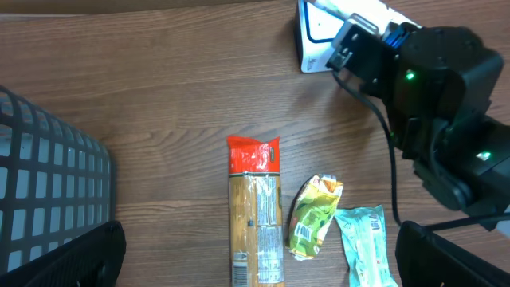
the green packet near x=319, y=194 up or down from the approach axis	down
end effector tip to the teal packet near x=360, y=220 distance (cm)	37
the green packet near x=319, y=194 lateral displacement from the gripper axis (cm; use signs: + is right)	10
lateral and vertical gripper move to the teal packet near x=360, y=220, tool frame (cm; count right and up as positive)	17, -22
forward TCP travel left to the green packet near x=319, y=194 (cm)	26
